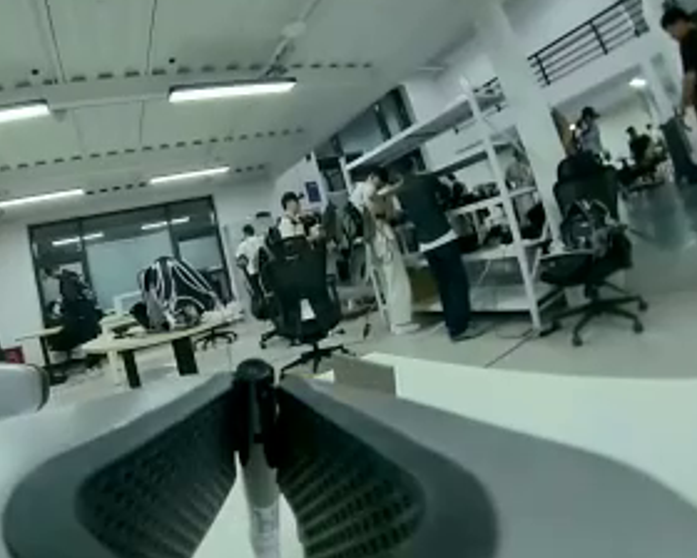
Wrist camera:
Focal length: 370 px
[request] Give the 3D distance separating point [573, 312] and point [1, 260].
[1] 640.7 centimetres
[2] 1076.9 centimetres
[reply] [1]
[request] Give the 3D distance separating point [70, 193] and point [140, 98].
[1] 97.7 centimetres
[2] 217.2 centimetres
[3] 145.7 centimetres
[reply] [2]
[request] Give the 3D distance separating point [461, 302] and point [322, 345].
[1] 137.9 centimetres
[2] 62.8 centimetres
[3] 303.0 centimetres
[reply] [1]
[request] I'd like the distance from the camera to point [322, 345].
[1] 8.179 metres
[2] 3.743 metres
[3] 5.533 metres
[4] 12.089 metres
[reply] [2]
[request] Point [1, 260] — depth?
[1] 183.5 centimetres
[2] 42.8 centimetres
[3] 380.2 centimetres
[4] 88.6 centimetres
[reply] [3]
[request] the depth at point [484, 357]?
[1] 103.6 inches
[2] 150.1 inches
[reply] [1]
